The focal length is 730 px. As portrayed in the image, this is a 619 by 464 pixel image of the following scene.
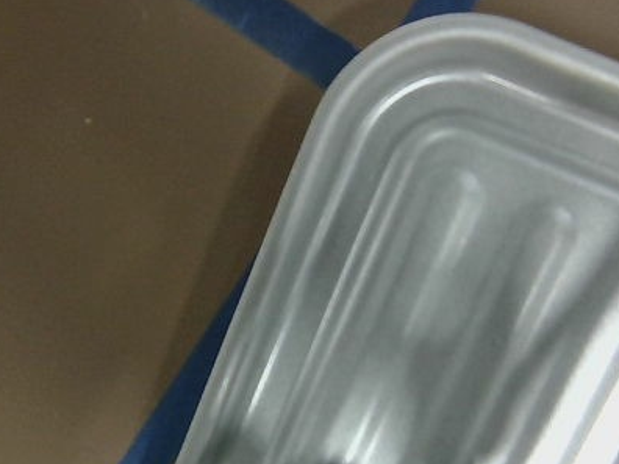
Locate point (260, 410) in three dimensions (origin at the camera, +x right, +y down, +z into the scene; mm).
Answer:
(-10, 38, 151)

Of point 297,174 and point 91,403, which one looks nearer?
point 297,174

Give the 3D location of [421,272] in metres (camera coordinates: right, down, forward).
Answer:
(0.022, 0.008, 0.146)

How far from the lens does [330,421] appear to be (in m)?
0.151

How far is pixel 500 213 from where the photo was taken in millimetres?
144

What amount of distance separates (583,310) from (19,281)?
0.117 meters

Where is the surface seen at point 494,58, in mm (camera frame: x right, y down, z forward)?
(34, -31, 134)

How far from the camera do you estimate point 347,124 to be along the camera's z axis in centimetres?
13.7

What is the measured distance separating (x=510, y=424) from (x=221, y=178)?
7.8 cm

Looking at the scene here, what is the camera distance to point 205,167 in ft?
0.484

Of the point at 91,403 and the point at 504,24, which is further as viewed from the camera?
the point at 91,403

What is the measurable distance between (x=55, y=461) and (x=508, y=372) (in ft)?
0.329

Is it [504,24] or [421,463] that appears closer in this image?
[504,24]

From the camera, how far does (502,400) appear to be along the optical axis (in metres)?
0.148

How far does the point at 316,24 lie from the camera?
143 mm

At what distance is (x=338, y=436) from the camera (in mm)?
151

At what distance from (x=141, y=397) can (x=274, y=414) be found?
29 millimetres

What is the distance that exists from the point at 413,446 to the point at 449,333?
26 millimetres

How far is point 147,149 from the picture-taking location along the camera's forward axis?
0.148m

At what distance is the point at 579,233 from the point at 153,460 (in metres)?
0.101

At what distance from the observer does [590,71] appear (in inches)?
5.21
